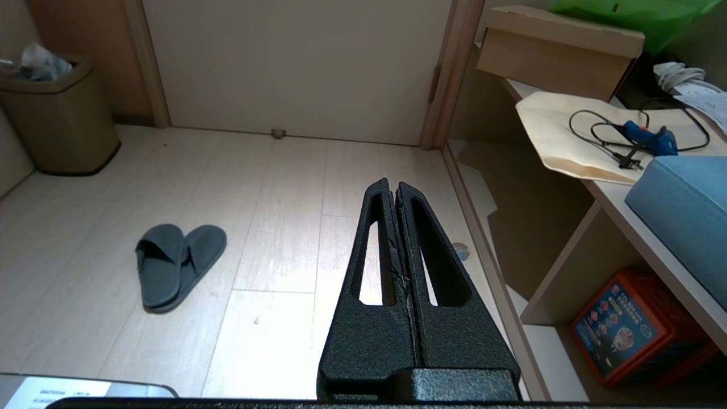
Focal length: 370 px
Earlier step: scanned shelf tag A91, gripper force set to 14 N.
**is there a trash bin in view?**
Yes, there's a bin in the corner at the upper left.

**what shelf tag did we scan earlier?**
The shelf tag scanned earlier was A91.

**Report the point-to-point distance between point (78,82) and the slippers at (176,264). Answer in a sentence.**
The 3D distance between point (78,82) and the slippers at (176,264) comes to 61.3 cm.

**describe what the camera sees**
A black two-fingered gripper points over a light wood floor toward a closed door, with footwear and a bin on the left and a cluttered shelf unit on the right.

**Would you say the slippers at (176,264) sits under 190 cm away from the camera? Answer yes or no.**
yes

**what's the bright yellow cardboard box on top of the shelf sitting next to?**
The cardboard box is brown, not yellow, and it sits next to a bright green item.

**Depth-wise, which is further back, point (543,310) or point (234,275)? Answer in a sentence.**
Seen from the camera, of point (543,310) and point (234,275) the further one is point (234,275).

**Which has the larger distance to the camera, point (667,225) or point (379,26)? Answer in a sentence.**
Looking at point (667,225) and point (379,26), the one further back is point (379,26).

